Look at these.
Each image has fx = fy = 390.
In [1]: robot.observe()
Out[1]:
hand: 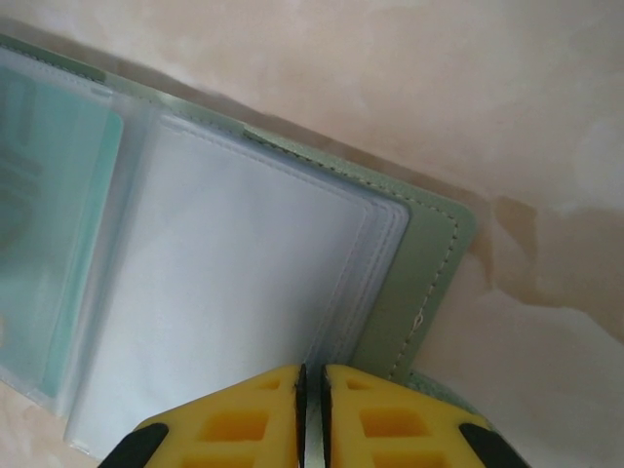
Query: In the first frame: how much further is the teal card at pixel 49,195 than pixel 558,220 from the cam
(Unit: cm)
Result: 2.2 cm.
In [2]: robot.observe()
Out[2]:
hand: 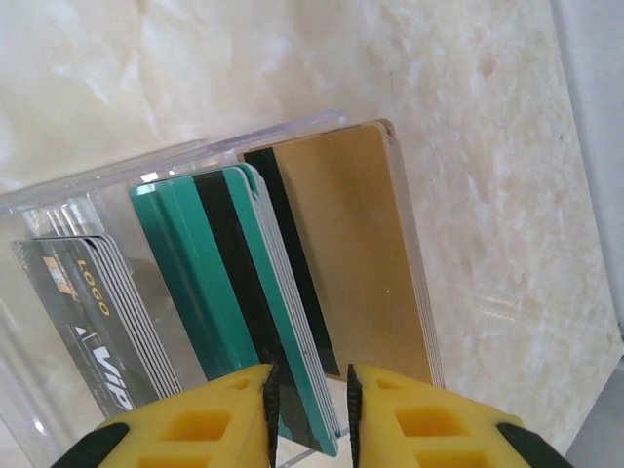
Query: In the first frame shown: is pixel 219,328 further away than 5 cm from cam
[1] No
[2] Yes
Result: 2
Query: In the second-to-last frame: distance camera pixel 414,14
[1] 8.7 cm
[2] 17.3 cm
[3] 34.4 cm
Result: 1
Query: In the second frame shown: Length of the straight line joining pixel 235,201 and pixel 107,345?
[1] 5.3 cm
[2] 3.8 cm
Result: 1
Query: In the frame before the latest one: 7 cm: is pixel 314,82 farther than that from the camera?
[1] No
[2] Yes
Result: 2
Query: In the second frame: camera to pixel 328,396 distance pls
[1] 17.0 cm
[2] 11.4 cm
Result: 2
